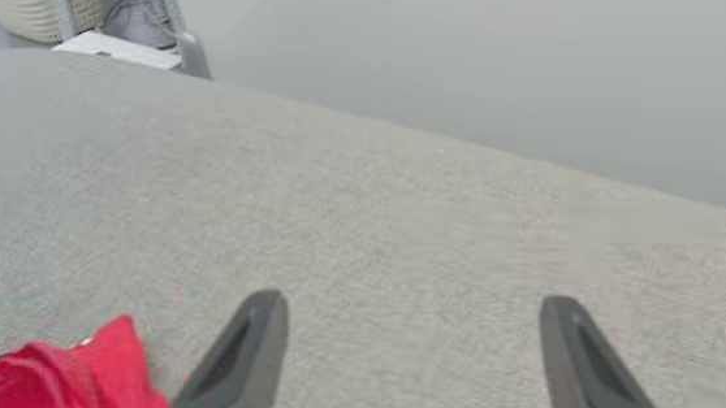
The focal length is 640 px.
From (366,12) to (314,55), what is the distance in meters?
0.12

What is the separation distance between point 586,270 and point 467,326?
3.02 inches

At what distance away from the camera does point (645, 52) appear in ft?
1.73

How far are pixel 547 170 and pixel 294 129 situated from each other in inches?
7.22

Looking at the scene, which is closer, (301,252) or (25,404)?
(25,404)

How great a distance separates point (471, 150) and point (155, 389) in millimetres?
263

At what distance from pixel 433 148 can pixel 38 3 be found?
1515 mm

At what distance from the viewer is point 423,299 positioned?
32.4cm

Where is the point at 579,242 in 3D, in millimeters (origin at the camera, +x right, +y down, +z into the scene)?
(121, 22, 353)

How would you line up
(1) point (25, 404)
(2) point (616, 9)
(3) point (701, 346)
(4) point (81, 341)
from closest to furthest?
1. (1) point (25, 404)
2. (3) point (701, 346)
3. (4) point (81, 341)
4. (2) point (616, 9)

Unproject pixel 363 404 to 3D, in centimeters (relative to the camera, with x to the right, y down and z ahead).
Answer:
(0.0, 8.9, 27.7)

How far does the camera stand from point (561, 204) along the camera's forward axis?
1.264ft

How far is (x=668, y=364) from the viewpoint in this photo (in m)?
0.28

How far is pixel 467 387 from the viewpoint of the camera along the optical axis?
27.9cm

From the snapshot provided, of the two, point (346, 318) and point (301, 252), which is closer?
point (346, 318)

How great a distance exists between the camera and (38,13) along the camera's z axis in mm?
1645

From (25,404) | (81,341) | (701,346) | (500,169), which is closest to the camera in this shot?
(25,404)

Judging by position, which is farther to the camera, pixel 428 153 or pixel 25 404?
pixel 428 153

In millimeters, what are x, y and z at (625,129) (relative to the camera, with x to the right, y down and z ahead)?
(238, -68, 578)

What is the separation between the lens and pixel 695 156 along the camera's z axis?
549 millimetres

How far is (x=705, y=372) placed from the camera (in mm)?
275

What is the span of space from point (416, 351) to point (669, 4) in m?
0.37

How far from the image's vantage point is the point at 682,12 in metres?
0.49
